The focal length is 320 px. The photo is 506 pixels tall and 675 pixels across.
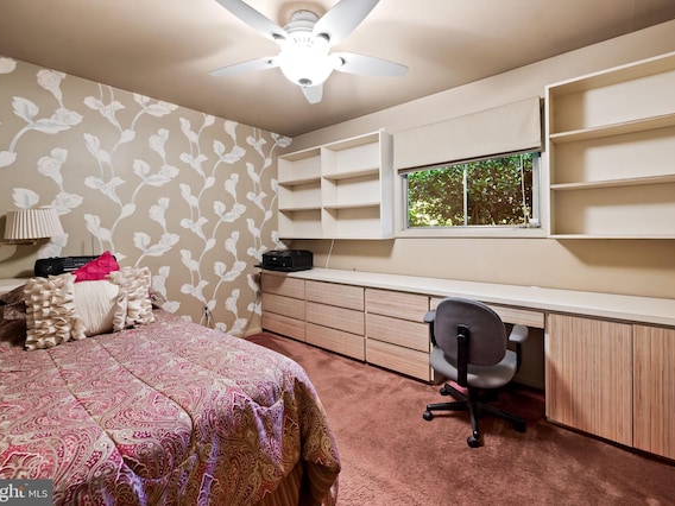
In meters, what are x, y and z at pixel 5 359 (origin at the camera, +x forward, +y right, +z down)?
(1.49, -1.48, 0.47)

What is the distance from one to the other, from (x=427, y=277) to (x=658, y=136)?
5.96ft

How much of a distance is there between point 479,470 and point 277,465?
1058mm

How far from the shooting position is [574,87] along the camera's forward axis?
204 centimetres

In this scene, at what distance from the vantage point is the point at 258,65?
1.94 meters

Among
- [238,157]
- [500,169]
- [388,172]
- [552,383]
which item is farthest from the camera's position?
[238,157]

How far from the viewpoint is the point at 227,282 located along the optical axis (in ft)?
11.8

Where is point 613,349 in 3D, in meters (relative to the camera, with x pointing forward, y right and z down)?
(1.64, 1.48, 0.52)

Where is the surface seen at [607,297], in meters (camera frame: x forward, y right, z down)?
(1.96, 1.72, 0.28)

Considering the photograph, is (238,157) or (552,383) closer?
(552,383)

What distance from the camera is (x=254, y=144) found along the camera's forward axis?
379 cm

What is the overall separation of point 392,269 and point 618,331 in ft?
6.10

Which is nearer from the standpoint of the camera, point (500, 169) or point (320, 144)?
point (500, 169)

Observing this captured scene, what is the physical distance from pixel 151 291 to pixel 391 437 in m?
2.03

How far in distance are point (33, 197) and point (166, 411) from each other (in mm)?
2361

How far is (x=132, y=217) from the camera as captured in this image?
291cm

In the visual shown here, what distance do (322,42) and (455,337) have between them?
1.76 m

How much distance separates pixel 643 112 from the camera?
189cm

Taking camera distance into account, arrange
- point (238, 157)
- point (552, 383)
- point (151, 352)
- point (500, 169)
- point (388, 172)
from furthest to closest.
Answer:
point (238, 157), point (388, 172), point (500, 169), point (552, 383), point (151, 352)

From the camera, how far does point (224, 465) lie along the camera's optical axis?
3.51 ft

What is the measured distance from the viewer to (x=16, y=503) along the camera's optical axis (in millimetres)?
746

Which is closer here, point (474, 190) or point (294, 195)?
point (474, 190)

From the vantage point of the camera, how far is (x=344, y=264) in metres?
3.67
